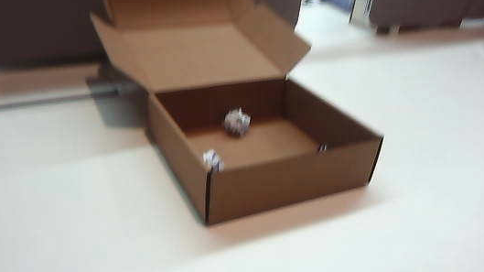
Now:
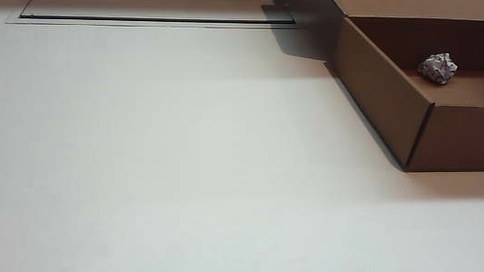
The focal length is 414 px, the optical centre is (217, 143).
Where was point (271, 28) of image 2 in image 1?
[94, 102]
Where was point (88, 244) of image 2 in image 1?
out of view
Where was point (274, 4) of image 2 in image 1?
[98, 76]
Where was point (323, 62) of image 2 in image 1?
[143, 130]
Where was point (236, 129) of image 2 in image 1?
[55, 219]
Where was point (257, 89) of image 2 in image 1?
[78, 171]
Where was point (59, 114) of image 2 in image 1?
out of view
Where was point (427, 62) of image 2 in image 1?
[226, 119]
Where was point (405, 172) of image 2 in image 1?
[207, 227]
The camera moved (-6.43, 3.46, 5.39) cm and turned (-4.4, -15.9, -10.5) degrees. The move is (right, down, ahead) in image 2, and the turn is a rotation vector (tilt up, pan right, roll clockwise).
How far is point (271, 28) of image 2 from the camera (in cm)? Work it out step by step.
In image 1: (94, 102)
Lens distortion: small
Without the rotation = (94, 102) rotated by (4.4, 15.9, 10.5) degrees = (223, 61)
Parallax in x = 223 - 271 = -48 px
Pixels from centre = 223 - 217 = 6 px
Depth = (focal length · move right - pixels from centre · move ahead) / parallax = (414 · (-6.43) - 6 · 5.39) / (-48) = (-2662.02 - 32.34) / (-48) = -2694.36 / (-48) = 56.1 cm
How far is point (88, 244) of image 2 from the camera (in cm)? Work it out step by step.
In image 1: out of view, so can't triangulate
Estimated depth ≈ 26.1 cm
